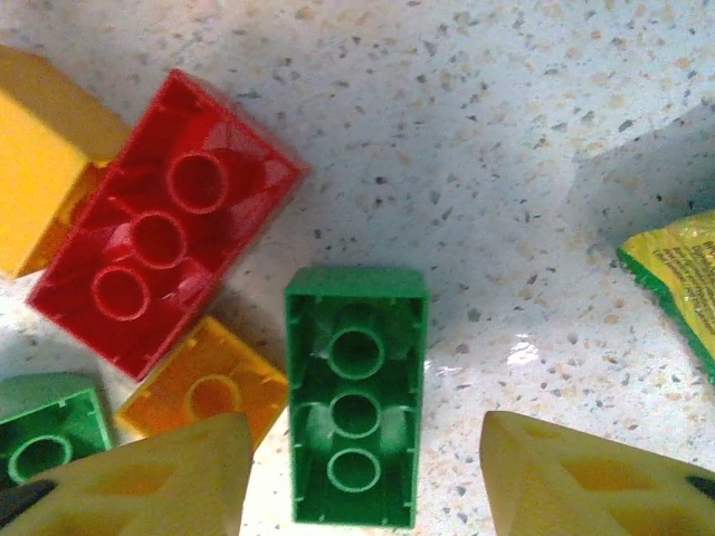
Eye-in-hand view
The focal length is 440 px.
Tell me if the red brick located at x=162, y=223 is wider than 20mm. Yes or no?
yes

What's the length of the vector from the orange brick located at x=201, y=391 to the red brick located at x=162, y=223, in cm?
About 4.6cm, straight-line.

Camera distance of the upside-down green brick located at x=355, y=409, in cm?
I'd say 11.2cm.

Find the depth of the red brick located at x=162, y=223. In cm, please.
The camera is 9.8cm from the red brick located at x=162, y=223.

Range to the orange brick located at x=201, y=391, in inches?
I'd say 4.5in.

